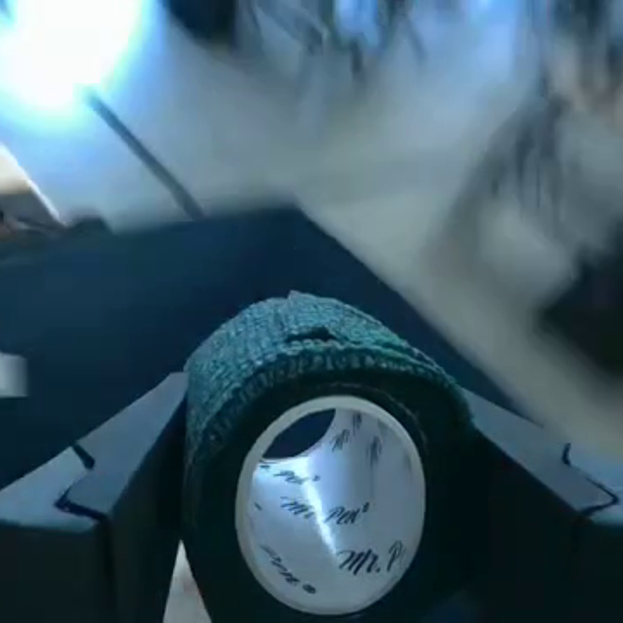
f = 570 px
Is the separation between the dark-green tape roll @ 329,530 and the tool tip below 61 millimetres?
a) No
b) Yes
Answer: b)
